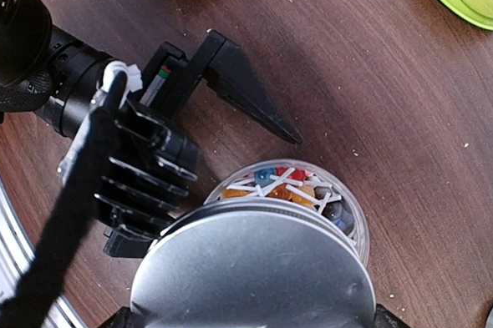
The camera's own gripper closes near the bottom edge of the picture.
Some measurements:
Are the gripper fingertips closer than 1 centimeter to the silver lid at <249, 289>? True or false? False
